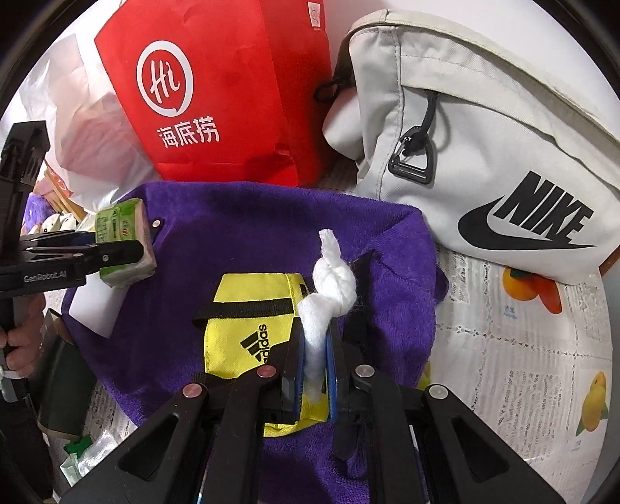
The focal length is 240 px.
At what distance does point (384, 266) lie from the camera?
0.499ft

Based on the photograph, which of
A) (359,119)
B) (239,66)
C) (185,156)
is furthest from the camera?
(185,156)

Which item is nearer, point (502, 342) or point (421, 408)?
point (421, 408)

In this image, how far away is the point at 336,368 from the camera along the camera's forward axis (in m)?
0.077

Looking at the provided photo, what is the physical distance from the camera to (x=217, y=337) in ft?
0.432

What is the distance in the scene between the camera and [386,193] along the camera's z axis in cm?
16.9

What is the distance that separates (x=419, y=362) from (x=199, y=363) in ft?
0.489

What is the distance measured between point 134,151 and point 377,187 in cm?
33.0

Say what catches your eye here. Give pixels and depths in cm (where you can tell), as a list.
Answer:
- purple towel (252, 225): 21.8 cm
- knotted white cloth (328, 279): 12.9 cm
- grey Nike bag (483, 135): 10.3 cm
- fruit-print tablecloth (542, 367)

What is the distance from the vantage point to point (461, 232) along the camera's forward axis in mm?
154

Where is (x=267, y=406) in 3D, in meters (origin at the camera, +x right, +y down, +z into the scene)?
(-0.015, 0.044, 0.063)

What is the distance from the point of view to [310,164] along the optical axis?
0.704 feet

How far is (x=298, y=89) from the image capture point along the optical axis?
15.5 centimetres

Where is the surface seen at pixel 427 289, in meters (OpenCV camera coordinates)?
(0.066, 0.015, 0.128)

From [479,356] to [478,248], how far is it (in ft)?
0.273

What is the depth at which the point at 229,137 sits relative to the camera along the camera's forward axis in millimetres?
177

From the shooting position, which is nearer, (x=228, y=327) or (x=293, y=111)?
(x=228, y=327)

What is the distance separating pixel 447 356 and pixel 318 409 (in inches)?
3.83
